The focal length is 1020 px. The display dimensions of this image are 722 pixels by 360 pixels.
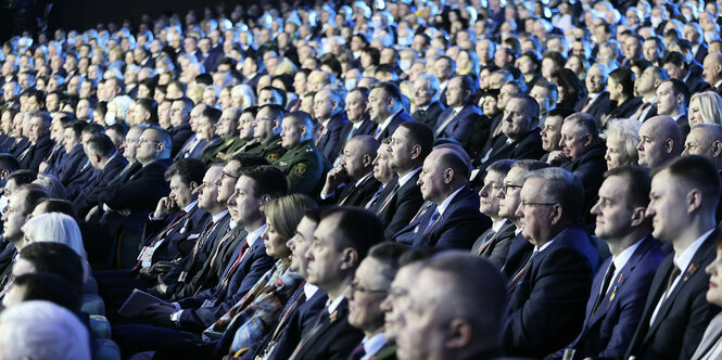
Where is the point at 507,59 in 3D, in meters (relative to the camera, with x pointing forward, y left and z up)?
(9.91, -1.43, 1.18)

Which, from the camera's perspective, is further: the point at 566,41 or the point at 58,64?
the point at 58,64

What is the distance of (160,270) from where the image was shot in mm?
5371

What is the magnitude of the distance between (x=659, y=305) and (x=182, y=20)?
15539mm

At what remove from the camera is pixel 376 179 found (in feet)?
18.5

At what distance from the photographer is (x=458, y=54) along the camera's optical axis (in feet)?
31.0

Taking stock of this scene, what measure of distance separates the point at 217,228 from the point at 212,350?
1.47m

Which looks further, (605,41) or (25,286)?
(605,41)

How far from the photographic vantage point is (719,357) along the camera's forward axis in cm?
268

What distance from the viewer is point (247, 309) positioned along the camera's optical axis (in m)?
3.84

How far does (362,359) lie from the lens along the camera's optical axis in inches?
107

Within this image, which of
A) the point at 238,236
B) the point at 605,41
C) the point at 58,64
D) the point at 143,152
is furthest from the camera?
the point at 58,64

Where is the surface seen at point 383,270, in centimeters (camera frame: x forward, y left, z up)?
(276, -6, -25)

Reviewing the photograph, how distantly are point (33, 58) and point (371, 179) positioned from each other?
1128cm

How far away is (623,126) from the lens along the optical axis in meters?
4.86

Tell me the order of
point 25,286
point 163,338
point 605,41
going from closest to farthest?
point 25,286 < point 163,338 < point 605,41

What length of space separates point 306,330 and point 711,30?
29.7 feet

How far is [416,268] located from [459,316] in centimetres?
30

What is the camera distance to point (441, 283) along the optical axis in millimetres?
2029

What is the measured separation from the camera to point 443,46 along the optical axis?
36.3ft

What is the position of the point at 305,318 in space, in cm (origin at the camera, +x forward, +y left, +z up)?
(338, 18, -46)

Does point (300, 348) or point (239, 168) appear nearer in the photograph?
point (300, 348)

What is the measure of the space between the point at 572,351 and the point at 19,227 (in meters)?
3.00
